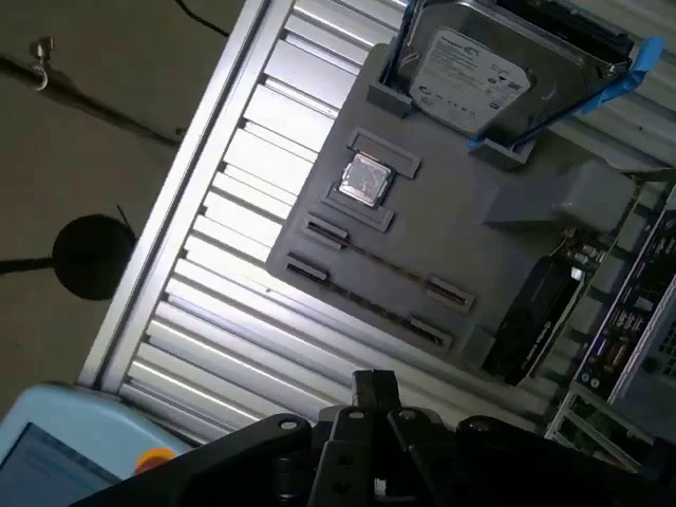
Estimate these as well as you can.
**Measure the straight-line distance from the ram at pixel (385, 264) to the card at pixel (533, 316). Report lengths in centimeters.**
11.6 cm

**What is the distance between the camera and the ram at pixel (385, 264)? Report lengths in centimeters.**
33.9 cm

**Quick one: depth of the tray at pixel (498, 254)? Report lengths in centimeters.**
34.0 cm

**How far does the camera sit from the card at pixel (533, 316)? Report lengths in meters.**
0.284 m

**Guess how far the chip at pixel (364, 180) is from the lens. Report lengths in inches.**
12.8 in

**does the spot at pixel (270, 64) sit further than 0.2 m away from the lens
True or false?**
True

